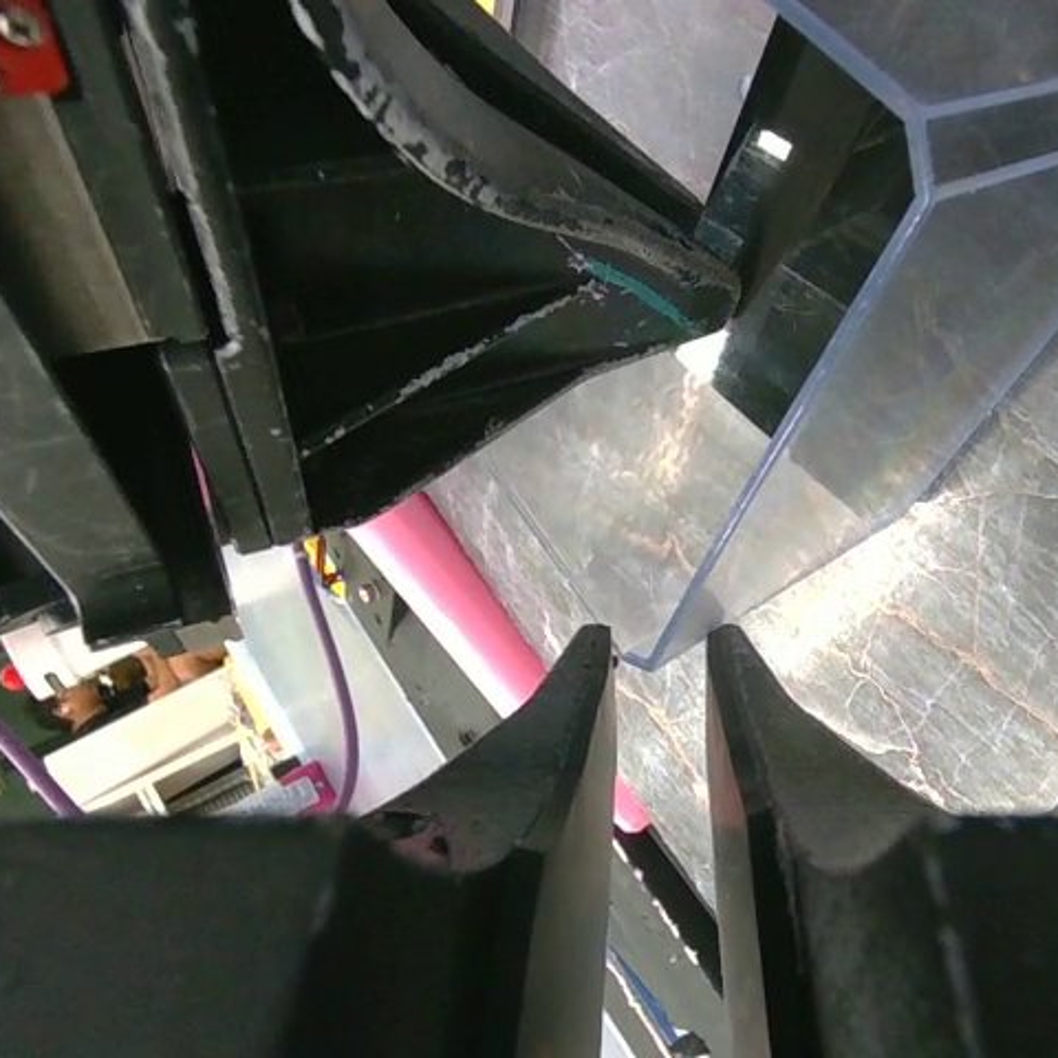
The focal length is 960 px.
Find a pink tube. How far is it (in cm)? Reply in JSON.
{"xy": [406, 538], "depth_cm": 35.6}
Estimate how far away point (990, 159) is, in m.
0.082
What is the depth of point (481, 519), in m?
0.332
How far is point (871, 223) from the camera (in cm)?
14.7
